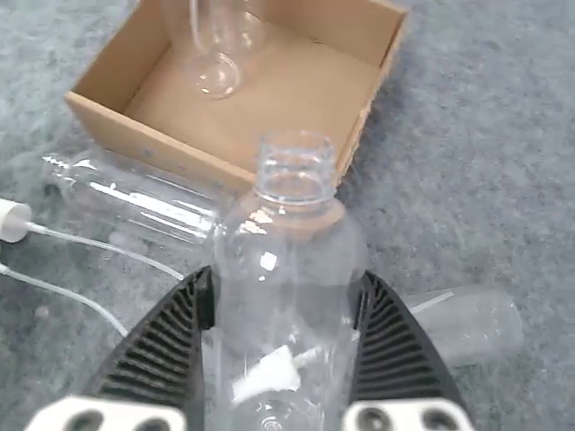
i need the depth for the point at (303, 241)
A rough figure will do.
Along the camera's viewing axis, the point at (303, 241) is 121 mm out.
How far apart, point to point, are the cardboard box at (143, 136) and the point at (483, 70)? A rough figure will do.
The direct distance between the cardboard box at (143, 136) and the point at (483, 70) works out to 250 mm.
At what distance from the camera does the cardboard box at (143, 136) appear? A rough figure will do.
The cardboard box at (143, 136) lies at roughly 220 mm from the camera.
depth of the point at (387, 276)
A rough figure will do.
The point at (387, 276) appears at a camera distance of 252 mm.
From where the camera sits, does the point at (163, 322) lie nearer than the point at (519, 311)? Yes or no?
yes
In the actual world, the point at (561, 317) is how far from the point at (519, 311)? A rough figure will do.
Taking depth into account, the point at (561, 317) and the point at (519, 311) are 25 mm apart.
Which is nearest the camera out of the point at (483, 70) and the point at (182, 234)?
The point at (483, 70) and the point at (182, 234) differ in depth, and the closer of them is the point at (182, 234).
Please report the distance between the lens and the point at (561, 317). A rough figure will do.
The depth at the point at (561, 317) is 246 mm.
